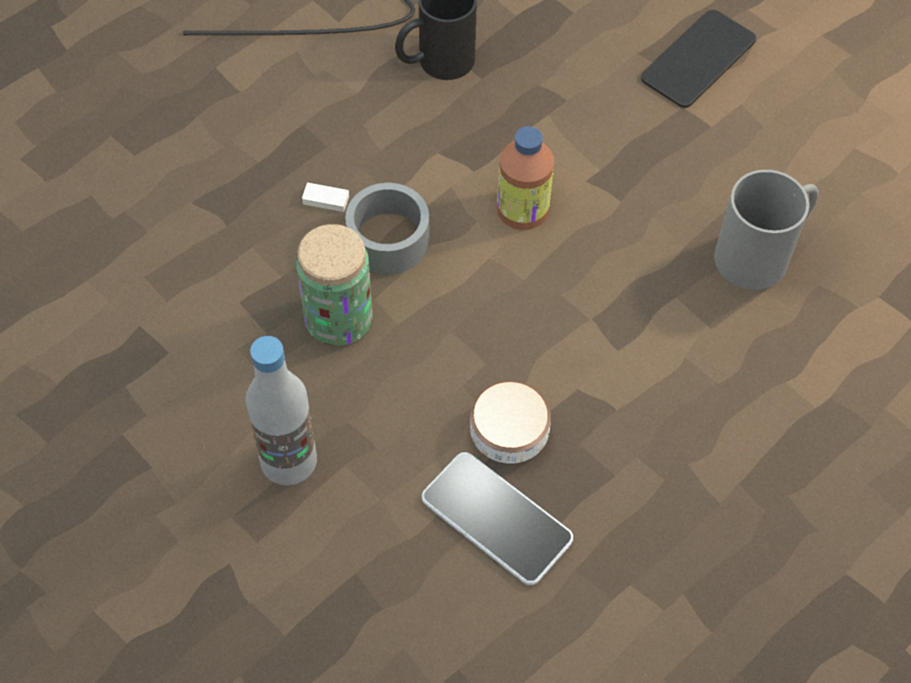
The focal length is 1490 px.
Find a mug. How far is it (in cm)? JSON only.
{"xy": [768, 210], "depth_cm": 168.9}
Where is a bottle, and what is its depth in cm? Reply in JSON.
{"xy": [279, 416], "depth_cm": 143.4}
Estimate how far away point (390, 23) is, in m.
1.880
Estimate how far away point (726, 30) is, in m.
1.875
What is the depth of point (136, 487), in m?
1.556
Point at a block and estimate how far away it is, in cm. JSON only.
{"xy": [326, 196], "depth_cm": 173.4}
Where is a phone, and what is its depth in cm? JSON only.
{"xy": [698, 58], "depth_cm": 185.2}
